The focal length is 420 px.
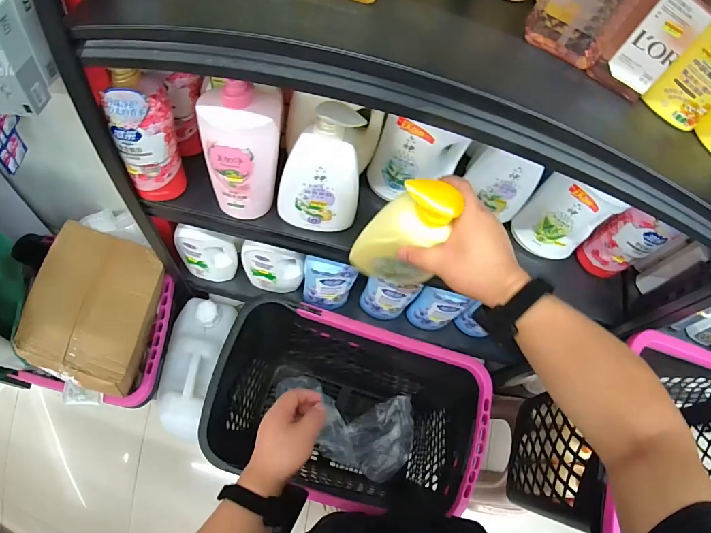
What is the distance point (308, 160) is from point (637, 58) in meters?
0.382

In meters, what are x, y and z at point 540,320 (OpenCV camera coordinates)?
(0.168, 0.048, 0.355)

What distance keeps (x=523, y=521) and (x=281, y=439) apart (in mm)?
1839

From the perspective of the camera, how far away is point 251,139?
0.461 metres

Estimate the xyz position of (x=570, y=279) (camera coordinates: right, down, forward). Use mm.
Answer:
(385, 18, 686)

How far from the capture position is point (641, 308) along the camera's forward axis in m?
0.663

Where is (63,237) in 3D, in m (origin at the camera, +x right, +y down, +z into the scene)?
(-0.626, -0.077, 0.734)

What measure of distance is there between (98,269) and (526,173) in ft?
2.646

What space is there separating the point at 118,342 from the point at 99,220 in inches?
13.07

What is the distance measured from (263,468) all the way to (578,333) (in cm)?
34.5

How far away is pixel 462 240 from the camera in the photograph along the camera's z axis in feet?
1.291

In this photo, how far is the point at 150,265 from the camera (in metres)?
0.804

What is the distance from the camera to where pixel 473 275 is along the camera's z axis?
15.54 inches

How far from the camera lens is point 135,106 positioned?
16.55 inches

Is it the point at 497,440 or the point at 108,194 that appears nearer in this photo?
the point at 108,194

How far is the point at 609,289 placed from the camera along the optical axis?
0.670 meters

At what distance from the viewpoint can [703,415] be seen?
27.89 inches

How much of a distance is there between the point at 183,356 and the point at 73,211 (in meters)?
0.466

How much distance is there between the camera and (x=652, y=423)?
0.265 m
